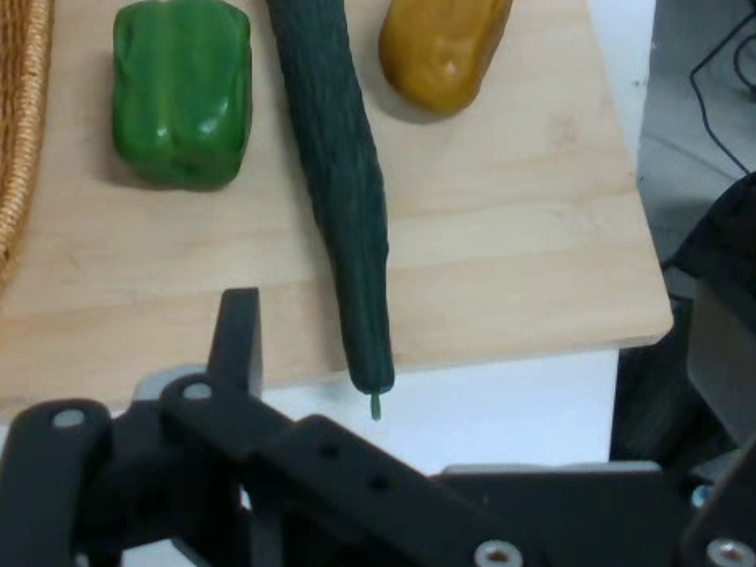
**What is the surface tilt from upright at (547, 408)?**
Approx. 90 degrees

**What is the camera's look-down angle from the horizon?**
Approx. 70 degrees

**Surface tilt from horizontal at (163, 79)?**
Approx. 11 degrees

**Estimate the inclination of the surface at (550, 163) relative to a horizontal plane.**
Approx. 1 degree

